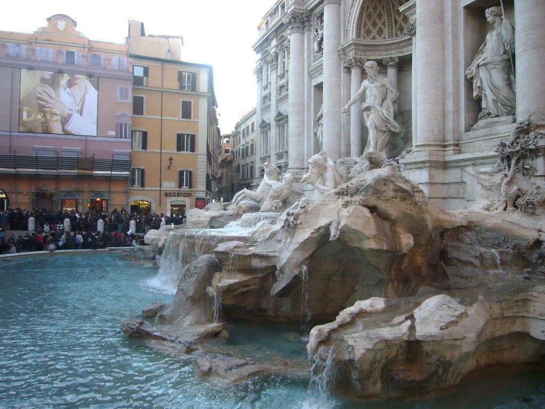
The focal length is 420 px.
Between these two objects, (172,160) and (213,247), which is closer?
(213,247)

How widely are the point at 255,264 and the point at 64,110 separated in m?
24.3

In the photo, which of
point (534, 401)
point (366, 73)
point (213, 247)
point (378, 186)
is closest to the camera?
point (534, 401)

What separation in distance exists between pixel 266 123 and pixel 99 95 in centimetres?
1136

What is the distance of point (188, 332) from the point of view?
22.6ft

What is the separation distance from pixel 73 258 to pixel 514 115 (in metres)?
15.4

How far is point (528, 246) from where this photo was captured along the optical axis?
6.82 metres

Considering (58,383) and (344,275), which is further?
(344,275)

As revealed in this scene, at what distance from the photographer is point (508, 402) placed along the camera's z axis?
4.72 metres

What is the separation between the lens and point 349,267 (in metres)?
7.28

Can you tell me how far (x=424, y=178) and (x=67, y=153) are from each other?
23.3 metres

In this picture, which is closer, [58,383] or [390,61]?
[58,383]

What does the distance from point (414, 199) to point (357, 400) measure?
2.90 m

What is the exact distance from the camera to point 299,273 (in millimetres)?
6863

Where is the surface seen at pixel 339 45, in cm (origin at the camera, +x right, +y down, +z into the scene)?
(279, -657, 1733)

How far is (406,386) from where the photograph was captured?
186 inches

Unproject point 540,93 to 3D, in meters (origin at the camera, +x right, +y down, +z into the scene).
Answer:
(5.86, -2.43, 9.16)

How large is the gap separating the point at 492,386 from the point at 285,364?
2.56m

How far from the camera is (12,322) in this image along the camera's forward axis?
7734mm

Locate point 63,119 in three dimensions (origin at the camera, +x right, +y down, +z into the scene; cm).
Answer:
(-1333, -540, 2666)

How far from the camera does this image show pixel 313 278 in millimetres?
7238

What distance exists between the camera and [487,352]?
5301 mm

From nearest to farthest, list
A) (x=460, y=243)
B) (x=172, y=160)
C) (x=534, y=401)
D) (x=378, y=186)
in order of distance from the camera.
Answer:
(x=534, y=401), (x=378, y=186), (x=460, y=243), (x=172, y=160)
